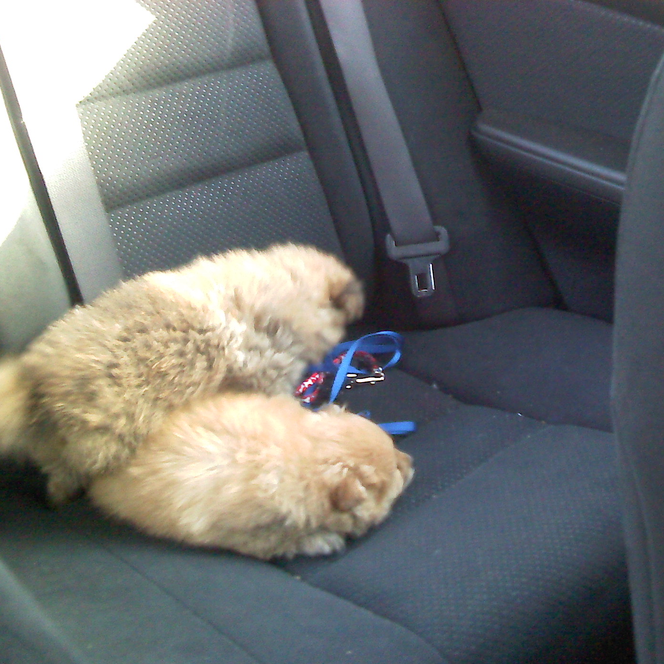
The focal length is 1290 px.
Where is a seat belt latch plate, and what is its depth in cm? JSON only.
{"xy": [420, 260], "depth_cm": 133.8}
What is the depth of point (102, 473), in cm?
103.4
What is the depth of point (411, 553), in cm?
101.2
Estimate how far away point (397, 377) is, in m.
1.268
